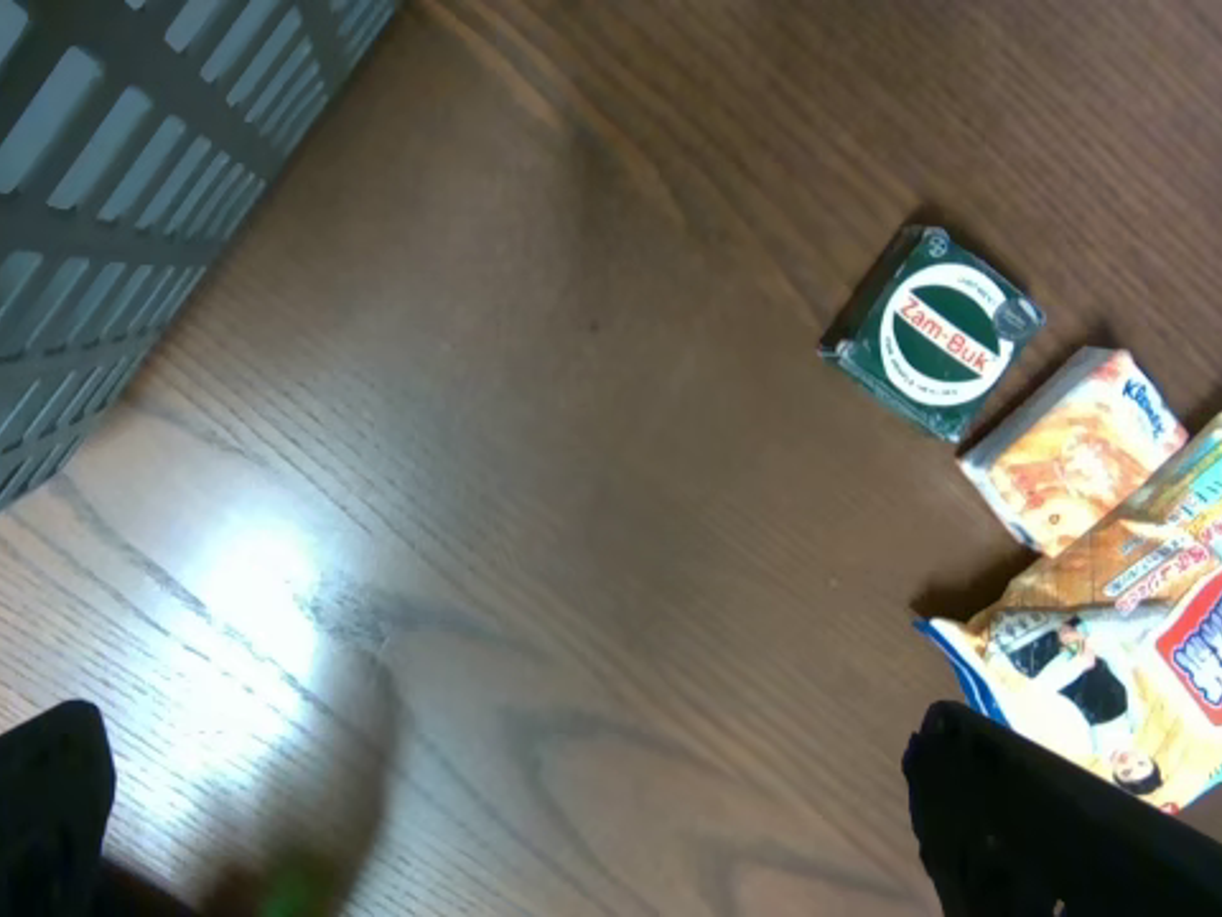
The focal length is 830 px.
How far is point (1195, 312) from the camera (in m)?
0.35
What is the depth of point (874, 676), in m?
0.37
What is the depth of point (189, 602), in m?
0.35
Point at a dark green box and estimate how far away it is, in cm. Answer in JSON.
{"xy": [930, 334], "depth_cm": 32.7}
